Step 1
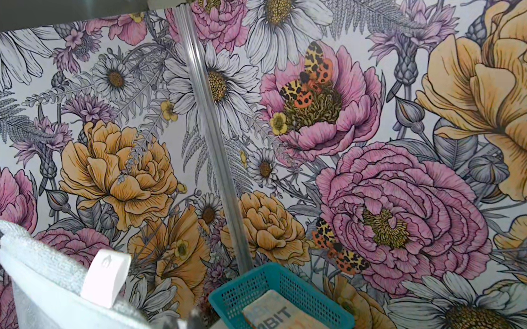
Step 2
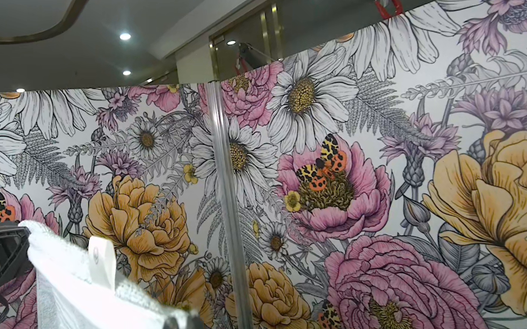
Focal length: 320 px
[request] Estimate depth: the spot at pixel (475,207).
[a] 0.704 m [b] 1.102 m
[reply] a
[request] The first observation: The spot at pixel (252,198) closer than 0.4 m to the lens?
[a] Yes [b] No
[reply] b
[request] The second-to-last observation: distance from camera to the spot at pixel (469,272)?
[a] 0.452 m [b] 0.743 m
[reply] b
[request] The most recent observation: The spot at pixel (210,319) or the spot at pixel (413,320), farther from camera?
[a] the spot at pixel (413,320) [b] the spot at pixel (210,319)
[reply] b
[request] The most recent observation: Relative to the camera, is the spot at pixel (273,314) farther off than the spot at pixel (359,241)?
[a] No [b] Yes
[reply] b
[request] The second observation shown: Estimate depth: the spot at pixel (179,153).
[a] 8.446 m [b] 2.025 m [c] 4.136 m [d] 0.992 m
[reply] d
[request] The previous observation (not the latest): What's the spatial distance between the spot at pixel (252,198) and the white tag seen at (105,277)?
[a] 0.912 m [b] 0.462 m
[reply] a
